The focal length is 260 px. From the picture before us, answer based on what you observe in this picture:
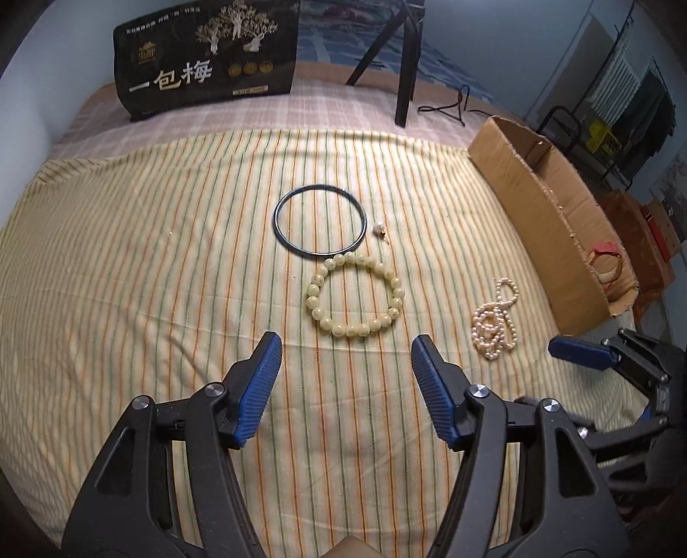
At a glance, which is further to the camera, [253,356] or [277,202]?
[277,202]

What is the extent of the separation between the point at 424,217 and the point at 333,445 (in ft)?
0.608

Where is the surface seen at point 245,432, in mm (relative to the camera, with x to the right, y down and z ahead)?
(-30, 50, 67)

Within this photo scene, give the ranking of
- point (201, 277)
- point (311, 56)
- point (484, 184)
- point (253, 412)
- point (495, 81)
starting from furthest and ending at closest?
1. point (495, 81)
2. point (311, 56)
3. point (484, 184)
4. point (201, 277)
5. point (253, 412)

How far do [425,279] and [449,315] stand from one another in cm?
3.1

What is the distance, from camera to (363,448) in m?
0.125

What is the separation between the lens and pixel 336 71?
35.8cm

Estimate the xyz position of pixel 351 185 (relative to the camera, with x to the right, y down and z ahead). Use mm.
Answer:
(7, -73, 216)

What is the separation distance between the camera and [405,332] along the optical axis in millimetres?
162

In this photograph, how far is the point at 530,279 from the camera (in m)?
0.208

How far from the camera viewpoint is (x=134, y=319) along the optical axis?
128mm

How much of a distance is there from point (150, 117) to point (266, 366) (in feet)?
1.131

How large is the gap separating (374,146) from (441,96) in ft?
0.963

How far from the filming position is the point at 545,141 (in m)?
0.275

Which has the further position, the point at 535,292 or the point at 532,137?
the point at 532,137

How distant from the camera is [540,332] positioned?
7.18 inches

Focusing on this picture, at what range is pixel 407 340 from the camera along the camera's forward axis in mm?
159
